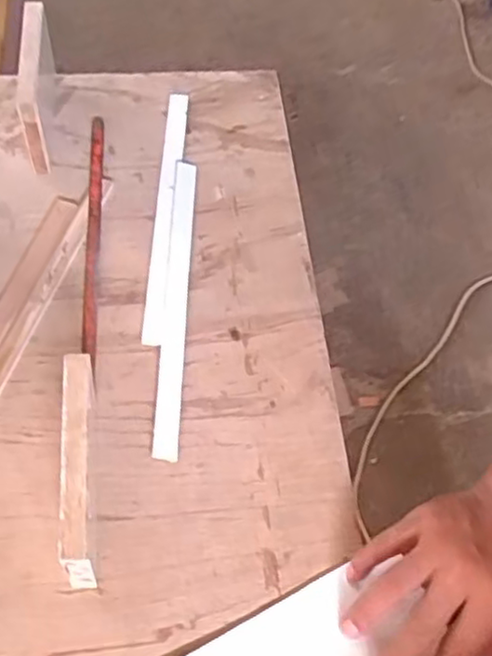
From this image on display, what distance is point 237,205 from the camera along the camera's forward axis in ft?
2.196

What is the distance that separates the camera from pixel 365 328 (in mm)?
1465

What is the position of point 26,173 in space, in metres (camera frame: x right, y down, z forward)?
(-0.215, -0.150, 0.661)

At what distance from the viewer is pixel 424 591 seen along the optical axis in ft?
1.467

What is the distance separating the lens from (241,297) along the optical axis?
1.999 feet

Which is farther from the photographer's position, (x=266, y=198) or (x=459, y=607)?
(x=266, y=198)

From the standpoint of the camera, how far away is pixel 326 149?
5.548ft

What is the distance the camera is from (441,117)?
1770mm

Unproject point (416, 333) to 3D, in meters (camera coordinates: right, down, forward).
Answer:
(0.354, 0.016, 1.475)

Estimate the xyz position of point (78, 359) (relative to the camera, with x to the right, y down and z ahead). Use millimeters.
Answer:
(-118, 23, 469)

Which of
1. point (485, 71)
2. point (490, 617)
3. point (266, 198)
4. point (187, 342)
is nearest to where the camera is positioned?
point (490, 617)

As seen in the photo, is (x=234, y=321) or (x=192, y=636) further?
(x=234, y=321)

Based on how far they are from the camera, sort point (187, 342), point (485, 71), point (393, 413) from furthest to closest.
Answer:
1. point (485, 71)
2. point (393, 413)
3. point (187, 342)

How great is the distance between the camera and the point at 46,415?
53.2cm

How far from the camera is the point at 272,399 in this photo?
0.562 meters

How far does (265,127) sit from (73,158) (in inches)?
7.79

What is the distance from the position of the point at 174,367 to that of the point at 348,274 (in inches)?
39.50

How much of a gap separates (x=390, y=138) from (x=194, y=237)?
121.7 cm

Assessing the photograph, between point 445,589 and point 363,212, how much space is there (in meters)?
1.270

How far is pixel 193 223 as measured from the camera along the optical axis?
650 mm

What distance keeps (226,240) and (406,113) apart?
128.1cm

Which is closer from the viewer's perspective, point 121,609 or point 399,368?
point 121,609

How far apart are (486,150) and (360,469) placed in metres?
0.877
